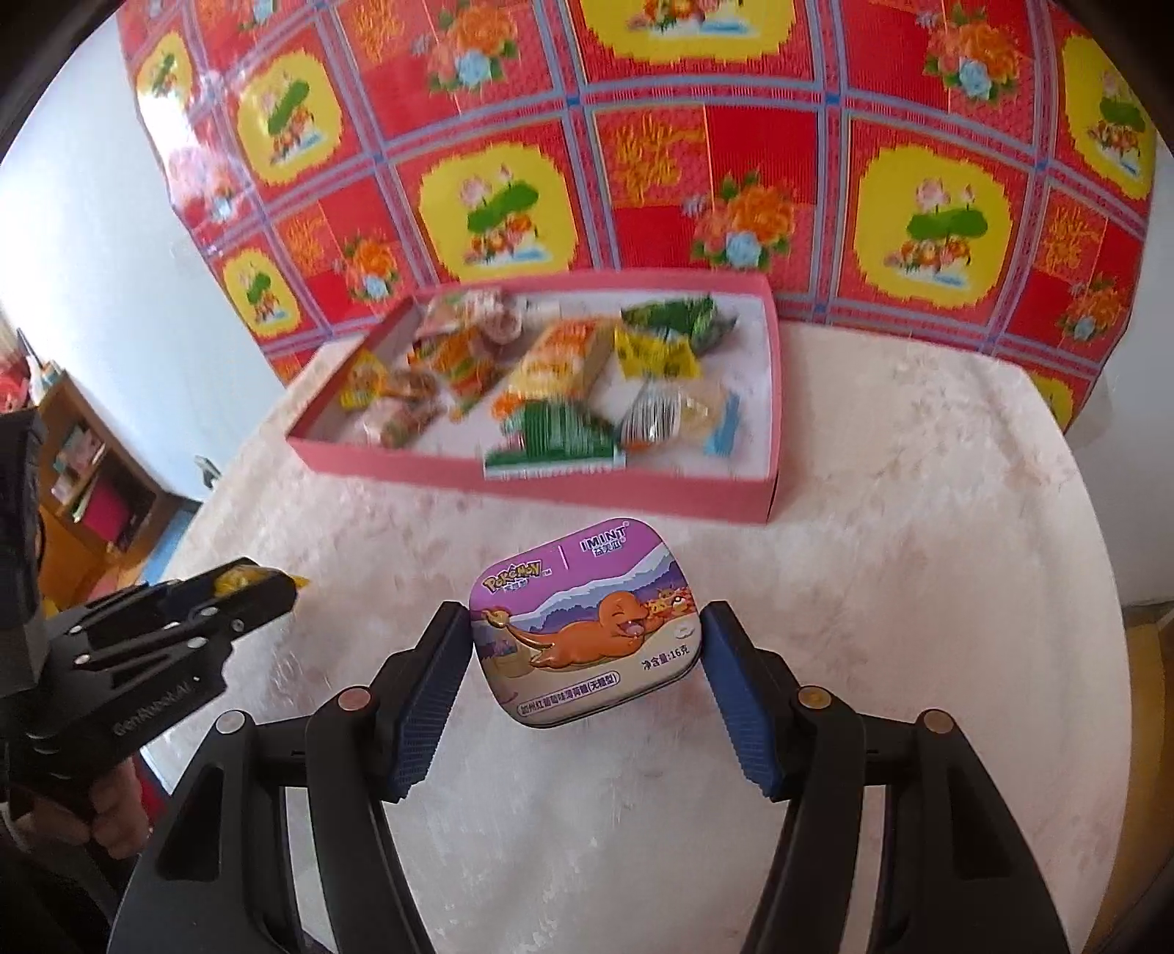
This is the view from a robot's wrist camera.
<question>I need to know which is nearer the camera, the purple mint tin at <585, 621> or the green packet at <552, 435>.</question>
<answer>The purple mint tin</answer>
